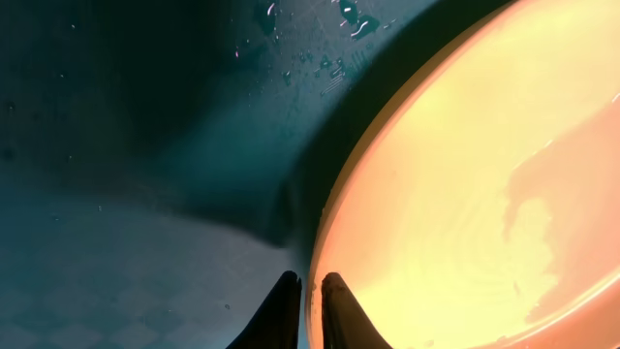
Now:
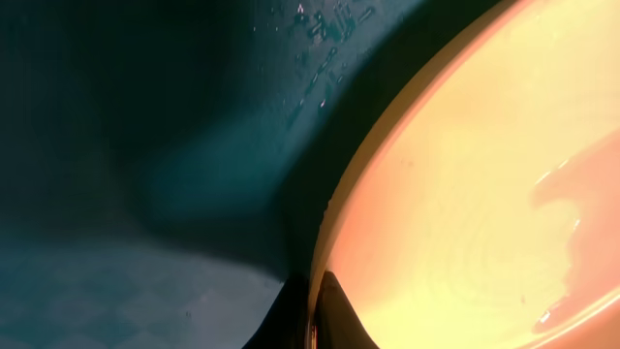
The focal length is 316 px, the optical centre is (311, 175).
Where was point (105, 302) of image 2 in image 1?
[160, 296]
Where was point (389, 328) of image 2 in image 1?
[400, 319]
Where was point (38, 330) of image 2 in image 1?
[106, 318]
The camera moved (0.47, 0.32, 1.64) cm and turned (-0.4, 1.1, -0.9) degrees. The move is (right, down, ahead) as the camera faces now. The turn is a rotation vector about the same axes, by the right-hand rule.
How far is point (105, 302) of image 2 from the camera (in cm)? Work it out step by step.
Same point in image 1: (160, 296)
Lens distortion: small
With the camera's turn undone = (160, 296) rotated by (0.4, -1.1, 0.9) degrees = (151, 292)
Parallax in x = 151 - 105 = 46 px
Pixels from centre = 151 - 311 = -160 px
Depth = (focal length * move right - pixels from centre * move ahead) / parallax = (316 * 0.47 - (-160) * 1.64) / 46 = (148.52 - (-262.4)) / 46 = 410.92 / 46 = 8.9 cm
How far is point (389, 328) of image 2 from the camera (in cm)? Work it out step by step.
Same point in image 1: (400, 319)
Lens distortion: small
With the camera's turn undone = (400, 319) rotated by (0.4, -1.1, 0.9) degrees = (391, 317)
Parallax in y = 317 - 328 = -11 px
Pixels from centre = 317 - 175 = 142 px
Depth = (focal length * move down - pixels from centre * move ahead) / parallax = (316 * 0.32 - 142 * 1.64) / (-11) = (101.12 - 232.88) / (-11) = -131.76 / (-11) = 12.0 cm
